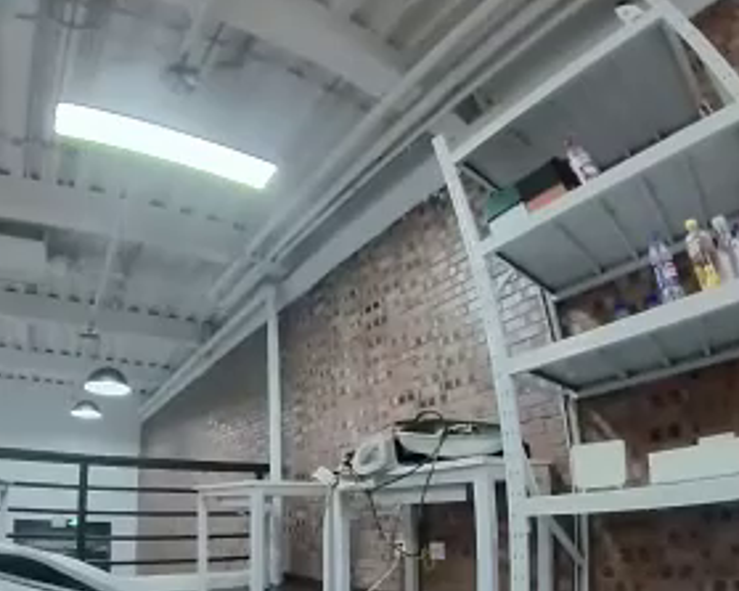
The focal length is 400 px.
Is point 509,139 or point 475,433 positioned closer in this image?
point 475,433

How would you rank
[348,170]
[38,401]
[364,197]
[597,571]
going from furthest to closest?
[38,401]
[364,197]
[348,170]
[597,571]

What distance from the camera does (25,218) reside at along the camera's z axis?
6.814ft

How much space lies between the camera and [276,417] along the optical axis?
9.736ft

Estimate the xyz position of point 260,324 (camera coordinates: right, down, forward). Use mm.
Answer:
(-946, 234, 3508)

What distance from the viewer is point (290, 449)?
2.820 metres

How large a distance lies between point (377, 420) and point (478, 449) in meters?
1.091

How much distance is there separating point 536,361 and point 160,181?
2.571 meters

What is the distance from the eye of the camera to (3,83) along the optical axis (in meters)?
1.644

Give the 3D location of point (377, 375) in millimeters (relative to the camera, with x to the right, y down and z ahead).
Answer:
(57, 464, 2424)

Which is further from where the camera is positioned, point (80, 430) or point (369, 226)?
point (80, 430)

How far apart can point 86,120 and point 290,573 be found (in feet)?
10.044

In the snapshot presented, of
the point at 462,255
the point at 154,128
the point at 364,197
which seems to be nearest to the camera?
the point at 154,128

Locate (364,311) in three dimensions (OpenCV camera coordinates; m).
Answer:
(-0.032, 0.099, 2.660)

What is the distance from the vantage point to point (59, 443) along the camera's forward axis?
11.875ft

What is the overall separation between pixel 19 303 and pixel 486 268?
3981 millimetres

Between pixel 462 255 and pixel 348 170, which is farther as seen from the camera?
pixel 348 170

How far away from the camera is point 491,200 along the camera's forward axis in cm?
147.0

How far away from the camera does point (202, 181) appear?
2.725 meters

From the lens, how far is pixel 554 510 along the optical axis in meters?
0.976

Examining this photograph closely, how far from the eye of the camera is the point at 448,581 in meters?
1.625

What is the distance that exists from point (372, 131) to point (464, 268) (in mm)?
926

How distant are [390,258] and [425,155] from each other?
0.664 metres
